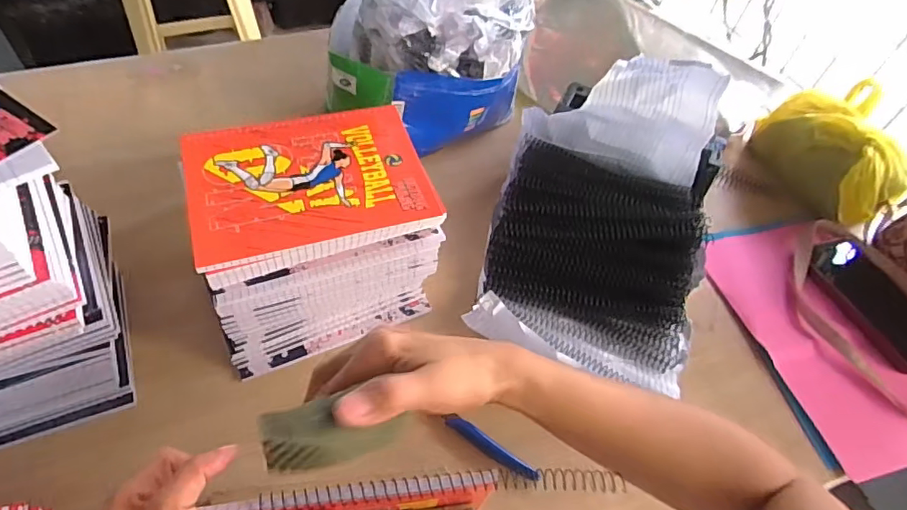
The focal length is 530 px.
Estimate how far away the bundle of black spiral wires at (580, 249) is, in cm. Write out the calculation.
Edge pixels: (493, 219), (695, 285)
Real size ≈ 22.4 cm
Apparent size = √((695 - 493)² + (285 - 219)²) = 213 px
Distance from the camera = focal length × real size / apparent size = 530 × 22.4 / 213 = 55.7 cm
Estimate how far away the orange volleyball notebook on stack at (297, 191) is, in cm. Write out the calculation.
Edge pixels: (186, 214), (431, 179)
Real size ≈ 21.0 cm
Apparent size = √((431 - 186)² + (214 - 179)²) = 247 px
Distance from the camera = focal length × real size / apparent size = 530 × 21.0 / 247 = 45.1 cm
